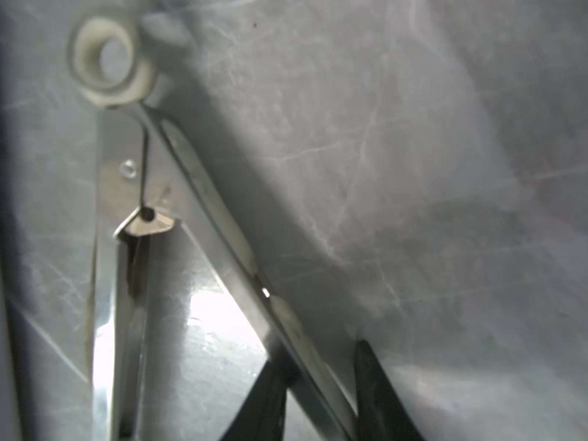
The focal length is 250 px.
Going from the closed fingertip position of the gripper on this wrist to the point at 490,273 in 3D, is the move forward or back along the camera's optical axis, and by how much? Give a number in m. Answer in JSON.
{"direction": "back", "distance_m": 0.017}

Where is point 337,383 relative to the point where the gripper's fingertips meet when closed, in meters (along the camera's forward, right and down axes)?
(0.003, 0.009, 0.013)

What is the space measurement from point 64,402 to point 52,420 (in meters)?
0.013

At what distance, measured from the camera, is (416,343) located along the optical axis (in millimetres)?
90

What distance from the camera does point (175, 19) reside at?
78 mm

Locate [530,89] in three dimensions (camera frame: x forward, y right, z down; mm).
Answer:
(64, 69, -36)

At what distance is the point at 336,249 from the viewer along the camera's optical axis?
0.283ft

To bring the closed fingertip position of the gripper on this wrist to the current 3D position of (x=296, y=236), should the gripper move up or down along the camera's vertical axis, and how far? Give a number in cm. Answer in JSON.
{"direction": "up", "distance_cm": 4.2}

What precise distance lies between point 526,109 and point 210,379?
14.6cm

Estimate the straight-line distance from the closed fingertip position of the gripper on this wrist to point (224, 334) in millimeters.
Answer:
37

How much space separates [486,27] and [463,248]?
6.2cm

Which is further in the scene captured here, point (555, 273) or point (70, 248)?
point (70, 248)

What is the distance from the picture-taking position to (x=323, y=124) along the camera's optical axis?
7.7cm

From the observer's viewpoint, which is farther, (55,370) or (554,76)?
(55,370)

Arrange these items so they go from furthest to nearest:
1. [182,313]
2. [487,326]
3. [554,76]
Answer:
[182,313] → [487,326] → [554,76]

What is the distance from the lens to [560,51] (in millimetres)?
61

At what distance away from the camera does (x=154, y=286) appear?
10.3 centimetres

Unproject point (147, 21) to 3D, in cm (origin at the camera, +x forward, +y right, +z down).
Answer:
(7.9, -4.5, -5.7)

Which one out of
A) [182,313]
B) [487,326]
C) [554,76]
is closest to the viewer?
[554,76]

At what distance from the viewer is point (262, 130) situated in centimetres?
8.1

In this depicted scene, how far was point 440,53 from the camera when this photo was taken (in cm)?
6.6

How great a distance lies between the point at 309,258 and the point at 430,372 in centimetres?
6.2

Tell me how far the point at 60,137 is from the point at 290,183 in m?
0.082

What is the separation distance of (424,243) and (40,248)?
14.4cm

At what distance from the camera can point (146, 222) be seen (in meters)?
0.082

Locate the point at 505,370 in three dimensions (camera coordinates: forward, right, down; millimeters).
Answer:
(86, 79, 52)

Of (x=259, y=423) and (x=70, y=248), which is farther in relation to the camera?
(x=70, y=248)
